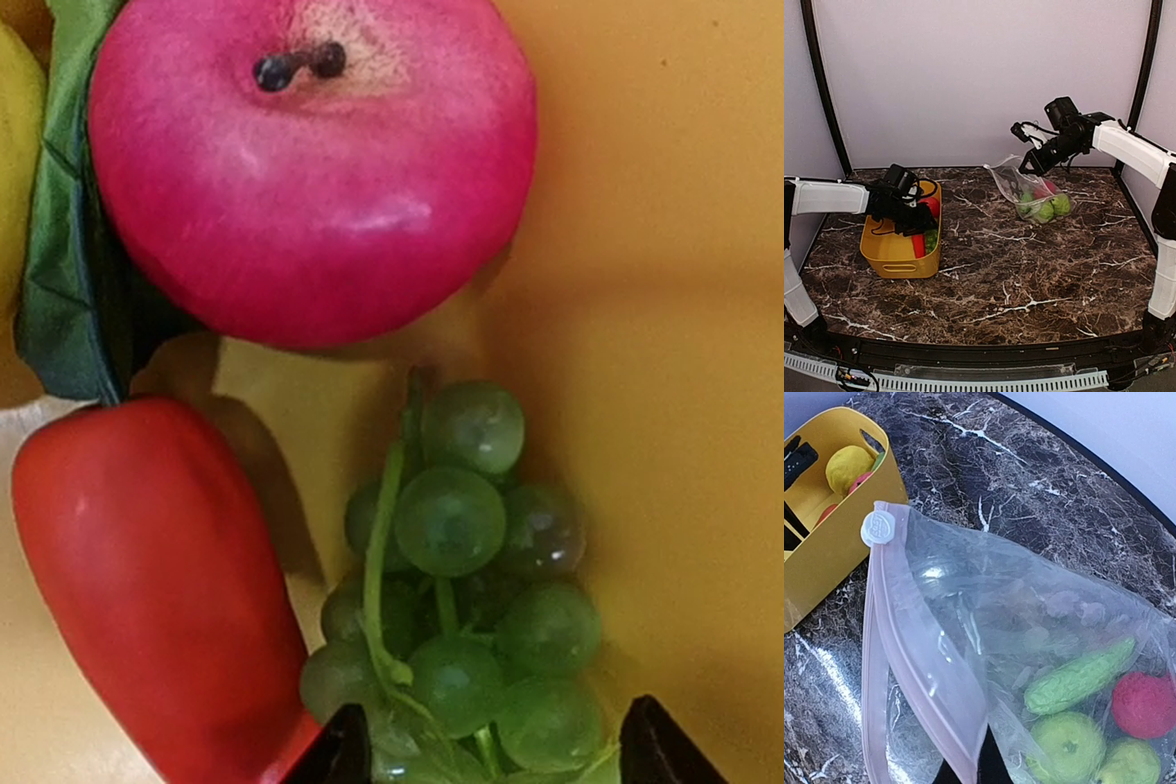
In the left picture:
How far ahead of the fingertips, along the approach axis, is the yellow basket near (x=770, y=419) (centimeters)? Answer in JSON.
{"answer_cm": 0.5}
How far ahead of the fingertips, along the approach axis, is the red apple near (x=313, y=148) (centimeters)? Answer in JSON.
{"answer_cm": 1.1}
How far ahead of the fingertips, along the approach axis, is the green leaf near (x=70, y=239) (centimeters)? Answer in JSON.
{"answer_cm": 2.0}
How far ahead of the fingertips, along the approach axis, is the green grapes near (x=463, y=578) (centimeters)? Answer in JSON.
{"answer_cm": 2.2}
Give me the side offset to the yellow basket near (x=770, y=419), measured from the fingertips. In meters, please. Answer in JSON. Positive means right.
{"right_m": 0.035}
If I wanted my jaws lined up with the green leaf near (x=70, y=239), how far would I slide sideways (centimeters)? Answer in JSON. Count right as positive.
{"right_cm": -6.8}
